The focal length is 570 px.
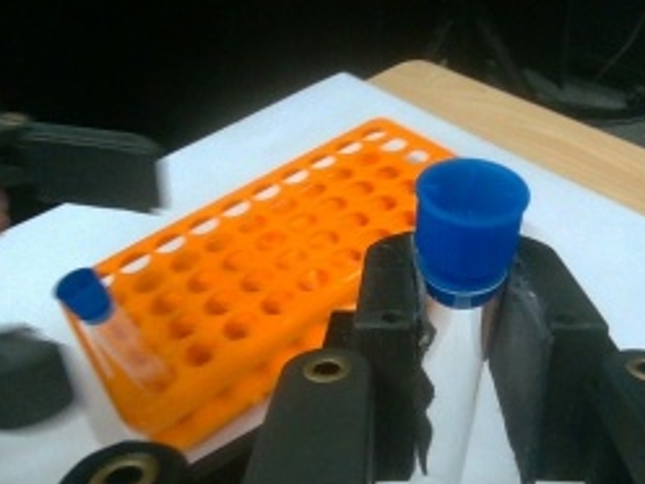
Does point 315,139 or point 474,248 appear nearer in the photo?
point 474,248

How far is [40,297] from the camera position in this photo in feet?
1.364

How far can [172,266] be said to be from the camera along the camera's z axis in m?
0.338

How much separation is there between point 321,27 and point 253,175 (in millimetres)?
973

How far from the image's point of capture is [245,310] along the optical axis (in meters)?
0.297

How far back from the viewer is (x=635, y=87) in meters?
1.463

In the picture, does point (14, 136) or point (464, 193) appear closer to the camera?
point (464, 193)

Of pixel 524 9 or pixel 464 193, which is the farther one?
pixel 524 9

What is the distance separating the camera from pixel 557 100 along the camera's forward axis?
1518 mm

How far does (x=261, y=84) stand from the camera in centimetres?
126.1

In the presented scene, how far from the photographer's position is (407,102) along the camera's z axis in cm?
56.5

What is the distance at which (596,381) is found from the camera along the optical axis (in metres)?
0.067

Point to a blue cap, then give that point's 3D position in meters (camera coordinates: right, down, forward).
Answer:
(469, 238), at (0.017, 0.000, 0.063)

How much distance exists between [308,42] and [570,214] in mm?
1070

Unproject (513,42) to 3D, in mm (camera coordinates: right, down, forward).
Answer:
(524, -546, 1498)

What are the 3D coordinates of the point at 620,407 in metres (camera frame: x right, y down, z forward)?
(0.033, 0.019, 0.059)

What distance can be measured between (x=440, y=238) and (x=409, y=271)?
1.7cm

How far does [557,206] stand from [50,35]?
0.832 m
